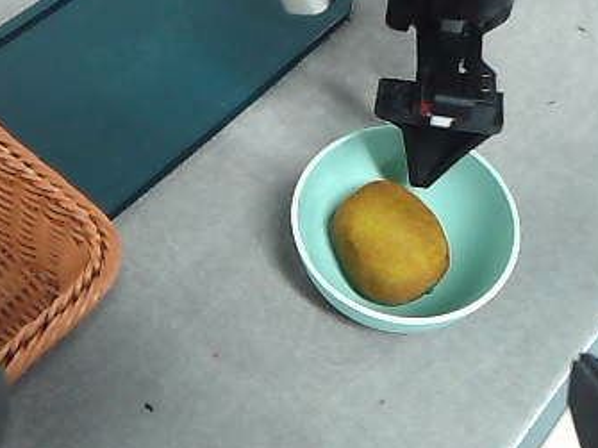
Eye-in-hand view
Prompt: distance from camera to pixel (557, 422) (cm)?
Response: About 44.0 centimetres.

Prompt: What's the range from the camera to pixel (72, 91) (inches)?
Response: About 20.6 inches.

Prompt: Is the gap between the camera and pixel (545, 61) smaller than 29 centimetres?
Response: No.

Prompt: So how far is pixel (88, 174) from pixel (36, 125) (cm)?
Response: About 5.1 centimetres.

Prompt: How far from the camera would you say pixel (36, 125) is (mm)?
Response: About 508 millimetres.

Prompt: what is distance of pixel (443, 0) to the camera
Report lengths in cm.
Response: About 39.0 centimetres.

